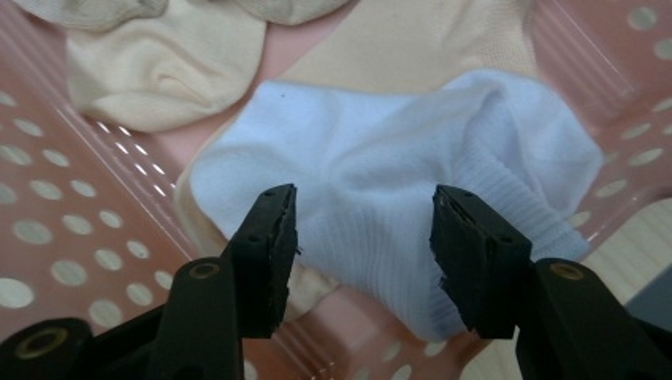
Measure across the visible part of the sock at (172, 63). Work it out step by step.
Real size ≈ 8.1 cm
Opposite edges: (70, 94), (263, 37)
Apparent size = sqrt((263 - 70)^2 + (94 - 37)^2) = 201 px
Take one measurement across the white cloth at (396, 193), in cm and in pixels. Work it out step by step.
Real size ≈ 8.8 cm
Opposite edges: (349, 284), (455, 80)
Apparent size = sqrt((455 - 349)^2 + (284 - 80)^2) = 230 px
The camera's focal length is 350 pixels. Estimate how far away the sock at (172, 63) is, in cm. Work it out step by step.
Distance from the camera = focal length * real size / apparent size = 350 * 8.1 / 201 = 14.1 cm
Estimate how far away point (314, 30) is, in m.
0.144
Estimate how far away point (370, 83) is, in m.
0.144
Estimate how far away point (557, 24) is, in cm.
14.3
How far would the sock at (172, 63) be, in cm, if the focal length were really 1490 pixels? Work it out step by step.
Distance from the camera = focal length * real size / apparent size = 1490 * 8.1 / 201 = 60.0 cm
